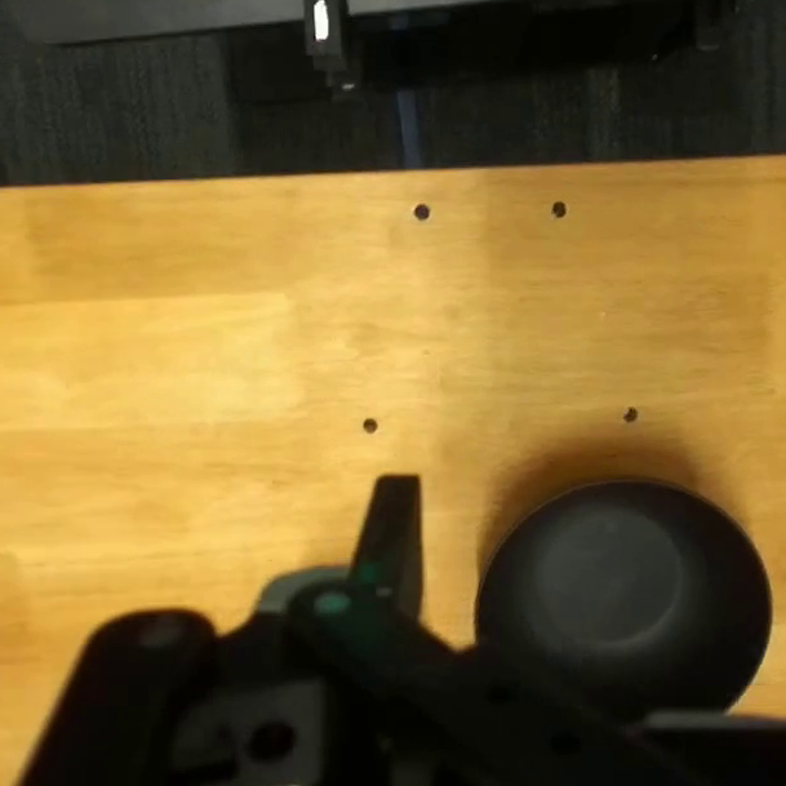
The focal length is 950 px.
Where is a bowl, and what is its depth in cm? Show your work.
Pixel: (614, 581)
Opposite edges: (513, 530), (760, 660)
Size in pixels = sqrt((760 - 513)**2 + (660 - 530)**2) = 279 px
Real size ~ 15.9 cm
Distance = focal length * real size / size in pixels = 950 * 15.9 / 279 = 54.1 cm
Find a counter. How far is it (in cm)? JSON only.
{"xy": [164, 368], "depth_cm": 57.0}
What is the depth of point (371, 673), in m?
0.101
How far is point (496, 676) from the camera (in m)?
0.094
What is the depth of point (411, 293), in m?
0.563
